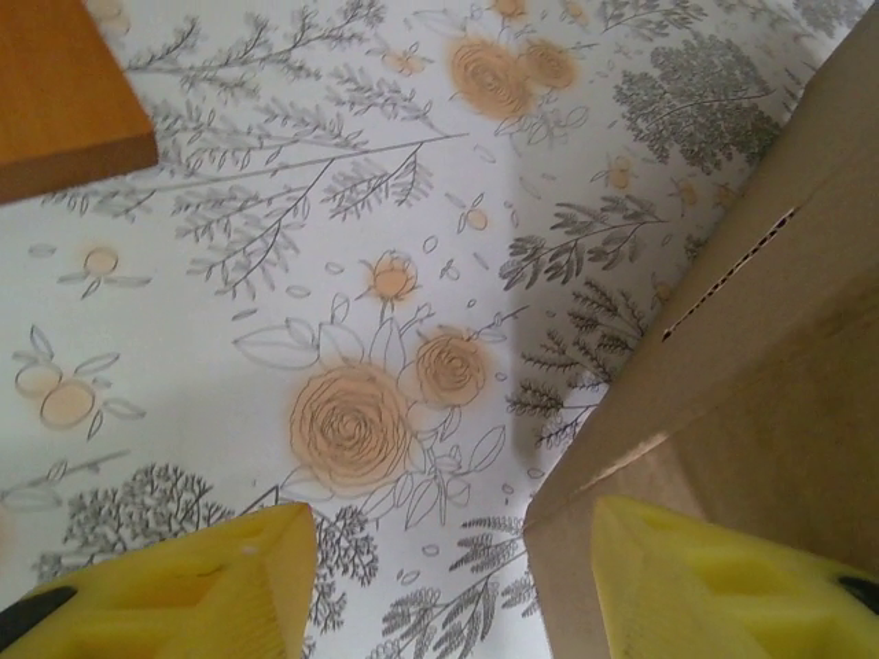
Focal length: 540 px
[request] Is the wooden board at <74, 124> within a radius of 8 centimeters around the gripper fingertips?
[reply] no
[request] how far are the fingertips from the box at <736, 422>?
[reply] approx. 5.1 centimeters
